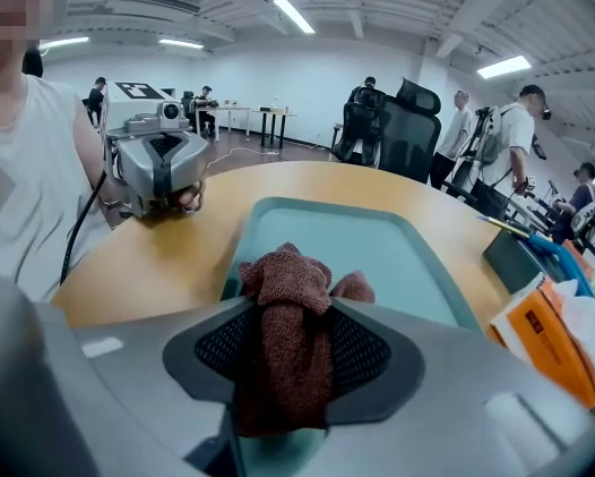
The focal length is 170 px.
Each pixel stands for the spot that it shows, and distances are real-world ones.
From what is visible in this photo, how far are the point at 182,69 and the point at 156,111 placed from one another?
621.4 centimetres

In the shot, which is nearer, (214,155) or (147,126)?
(147,126)

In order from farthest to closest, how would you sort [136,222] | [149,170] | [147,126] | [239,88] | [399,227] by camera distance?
[239,88], [399,227], [136,222], [147,126], [149,170]

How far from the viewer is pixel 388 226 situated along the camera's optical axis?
0.256 m

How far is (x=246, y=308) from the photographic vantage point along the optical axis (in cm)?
9.2

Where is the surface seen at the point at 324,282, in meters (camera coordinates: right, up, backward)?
(0.016, -0.027, -0.102)

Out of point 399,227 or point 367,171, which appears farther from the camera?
point 367,171

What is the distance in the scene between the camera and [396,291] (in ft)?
0.543

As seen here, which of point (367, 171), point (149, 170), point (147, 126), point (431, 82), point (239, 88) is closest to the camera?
point (149, 170)

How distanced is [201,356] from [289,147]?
3.992 m

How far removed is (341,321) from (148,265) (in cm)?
18.1

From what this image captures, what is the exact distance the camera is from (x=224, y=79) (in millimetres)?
3222

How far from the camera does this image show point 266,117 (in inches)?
123.17

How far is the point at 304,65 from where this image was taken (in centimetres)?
262.2

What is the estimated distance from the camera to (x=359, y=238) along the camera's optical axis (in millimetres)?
224

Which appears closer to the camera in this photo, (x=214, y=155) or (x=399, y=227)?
(x=399, y=227)

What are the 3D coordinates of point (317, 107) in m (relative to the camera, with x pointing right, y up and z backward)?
(0.456, 2.905, -3.128)

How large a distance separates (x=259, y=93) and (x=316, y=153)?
86.14 inches

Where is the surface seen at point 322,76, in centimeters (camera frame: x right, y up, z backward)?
(56.9, 344.1, -268.8)

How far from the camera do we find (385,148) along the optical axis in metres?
0.844

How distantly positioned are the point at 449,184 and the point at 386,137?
514 millimetres

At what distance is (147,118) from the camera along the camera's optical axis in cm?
11.6

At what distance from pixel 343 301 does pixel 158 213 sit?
0.817 feet
